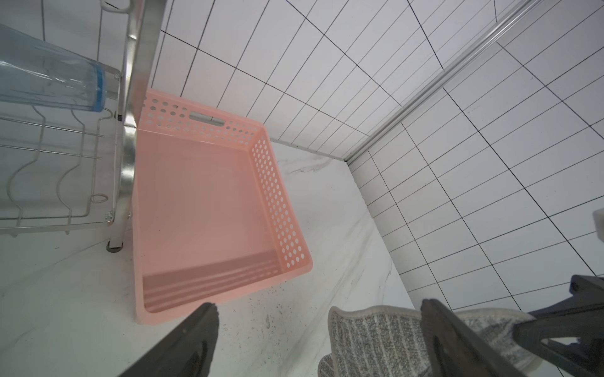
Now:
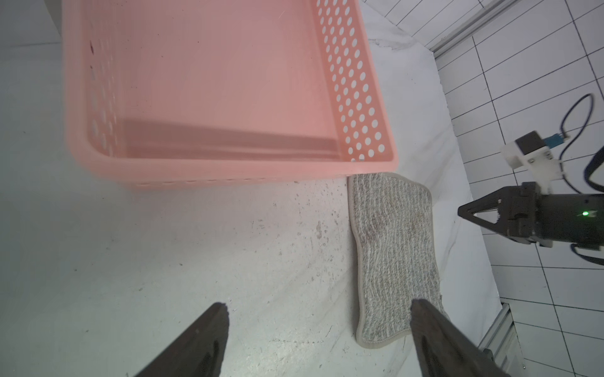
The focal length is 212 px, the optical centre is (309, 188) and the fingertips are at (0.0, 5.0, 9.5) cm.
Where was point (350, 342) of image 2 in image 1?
out of view
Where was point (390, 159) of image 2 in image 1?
[309, 262]
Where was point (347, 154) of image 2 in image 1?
[284, 260]
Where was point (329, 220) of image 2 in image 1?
[275, 311]
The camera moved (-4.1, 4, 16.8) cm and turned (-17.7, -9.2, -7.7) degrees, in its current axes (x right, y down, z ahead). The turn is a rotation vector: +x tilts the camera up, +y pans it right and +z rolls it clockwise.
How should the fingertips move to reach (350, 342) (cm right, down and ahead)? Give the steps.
Match in image 1: out of view, so can't triangulate
Depth by eye ≈ 25.2 cm
Right of the camera ≈ 4.9 cm
Down from the camera ≈ 17.2 cm
Offset = (right, down, depth) - fingertips = (4.9, 17.2, 25.2) - (0.0, 5.0, 9.5) = (4.9, 12.2, 15.7) cm
Would closing now pinch that exact spot? no
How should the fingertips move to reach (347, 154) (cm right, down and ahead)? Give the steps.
Match in image 1: (284, 260)
Lens distortion: small, but non-square pixels can throw off triangulation
Depth by eye ≈ 29.5 cm
Right of the camera ≈ 5.3 cm
Down from the camera ≈ -4.5 cm
Offset = (right, down, depth) - fingertips = (5.3, -4.5, 29.5) - (0.0, 5.0, 9.5) = (5.3, -9.5, 20.0) cm
Would closing now pinch that exact spot? no
